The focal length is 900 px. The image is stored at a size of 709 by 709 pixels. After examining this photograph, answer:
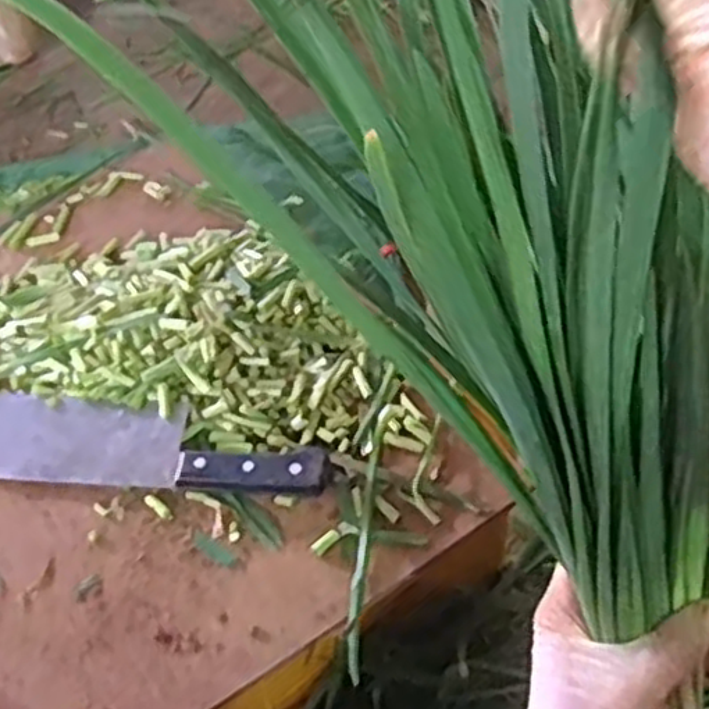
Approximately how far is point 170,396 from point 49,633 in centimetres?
17.1

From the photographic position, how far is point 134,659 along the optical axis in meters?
0.521

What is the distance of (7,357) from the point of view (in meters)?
0.658

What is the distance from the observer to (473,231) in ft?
1.134

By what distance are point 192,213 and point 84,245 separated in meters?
0.095

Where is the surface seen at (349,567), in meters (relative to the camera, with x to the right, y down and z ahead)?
(-0.003, 0.132, 0.555)

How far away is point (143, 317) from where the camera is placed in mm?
663

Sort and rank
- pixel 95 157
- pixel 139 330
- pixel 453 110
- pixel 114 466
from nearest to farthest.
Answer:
pixel 453 110 → pixel 114 466 → pixel 139 330 → pixel 95 157

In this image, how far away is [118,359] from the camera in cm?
63.3

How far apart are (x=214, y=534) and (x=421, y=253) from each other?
1.008 ft

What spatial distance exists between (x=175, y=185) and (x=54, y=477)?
30.9cm

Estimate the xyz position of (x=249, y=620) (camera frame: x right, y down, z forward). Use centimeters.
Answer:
(-6.3, 15.9, 53.7)

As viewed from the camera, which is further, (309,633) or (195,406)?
(195,406)

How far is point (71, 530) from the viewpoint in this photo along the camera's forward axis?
573mm

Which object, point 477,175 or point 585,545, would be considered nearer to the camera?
point 477,175

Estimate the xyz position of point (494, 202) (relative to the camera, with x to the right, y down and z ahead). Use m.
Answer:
(0.053, -0.057, 0.340)

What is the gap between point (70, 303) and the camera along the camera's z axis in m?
0.684

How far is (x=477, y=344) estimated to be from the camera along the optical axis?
13.41 inches

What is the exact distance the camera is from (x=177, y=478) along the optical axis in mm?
582

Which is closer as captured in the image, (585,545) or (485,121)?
(485,121)

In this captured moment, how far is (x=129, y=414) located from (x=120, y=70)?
0.362m

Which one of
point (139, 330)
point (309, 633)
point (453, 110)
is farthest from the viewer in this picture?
point (139, 330)

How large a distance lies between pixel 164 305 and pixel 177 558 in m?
0.201
